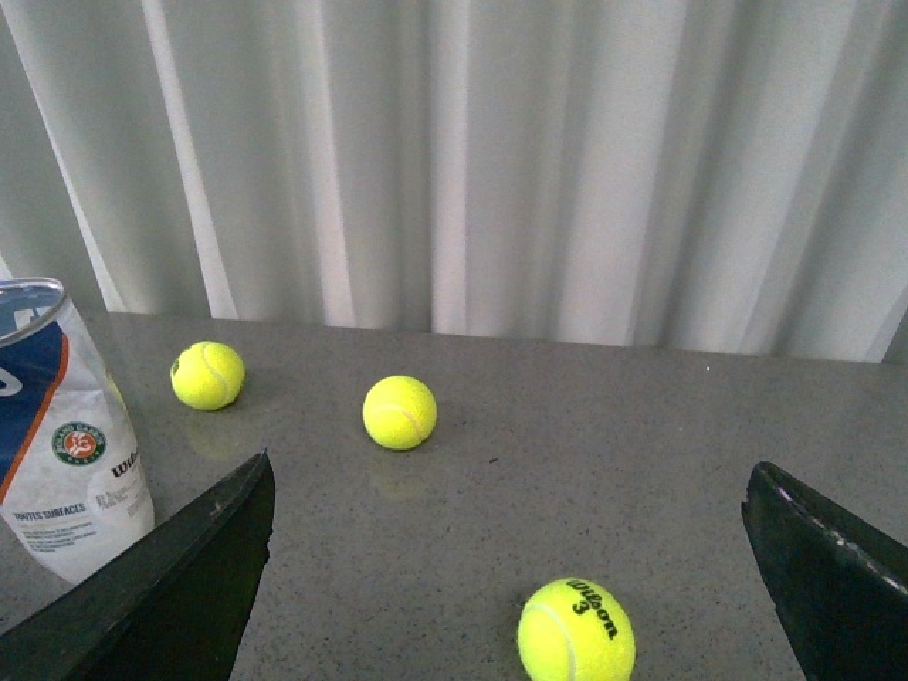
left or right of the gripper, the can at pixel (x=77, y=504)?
left

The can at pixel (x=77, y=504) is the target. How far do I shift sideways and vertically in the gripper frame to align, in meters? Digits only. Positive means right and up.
-0.235, -0.180

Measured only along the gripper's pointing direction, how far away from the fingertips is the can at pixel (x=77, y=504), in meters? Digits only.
0.166

